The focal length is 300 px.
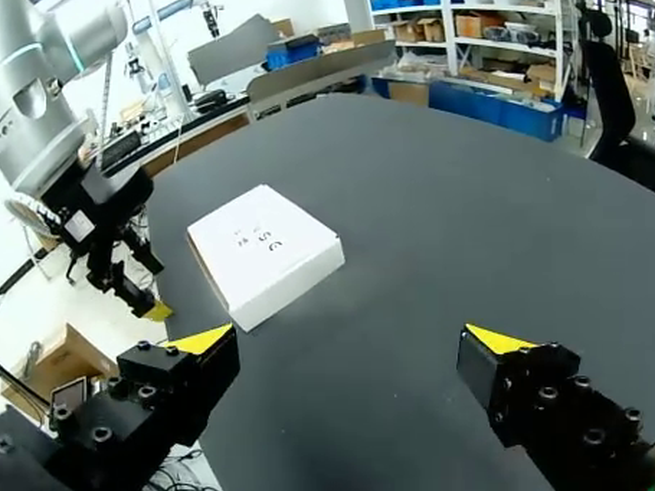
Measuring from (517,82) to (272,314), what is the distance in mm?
2821

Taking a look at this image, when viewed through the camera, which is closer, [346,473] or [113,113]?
[346,473]

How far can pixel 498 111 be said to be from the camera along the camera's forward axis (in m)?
1.98

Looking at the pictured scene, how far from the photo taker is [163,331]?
133.9 cm

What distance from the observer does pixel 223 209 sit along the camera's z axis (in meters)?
0.42

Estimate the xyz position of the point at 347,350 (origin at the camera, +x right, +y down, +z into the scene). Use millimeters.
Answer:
(17, 97, 268)

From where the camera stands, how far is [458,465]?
6.51 inches

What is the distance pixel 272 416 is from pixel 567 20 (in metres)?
2.90

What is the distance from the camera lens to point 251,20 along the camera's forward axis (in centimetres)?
262.0

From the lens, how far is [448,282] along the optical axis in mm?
294

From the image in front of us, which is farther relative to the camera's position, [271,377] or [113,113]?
[113,113]

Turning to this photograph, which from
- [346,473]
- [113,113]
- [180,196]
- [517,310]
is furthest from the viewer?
[113,113]

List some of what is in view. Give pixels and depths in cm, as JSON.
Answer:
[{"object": "box", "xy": [265, 252], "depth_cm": 32.9}]

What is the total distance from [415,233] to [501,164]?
0.22 meters

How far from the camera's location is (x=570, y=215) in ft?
1.01

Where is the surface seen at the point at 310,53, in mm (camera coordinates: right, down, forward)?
(-167, -1531, 2091)

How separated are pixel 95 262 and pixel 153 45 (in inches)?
70.24

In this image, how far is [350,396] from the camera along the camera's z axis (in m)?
0.23
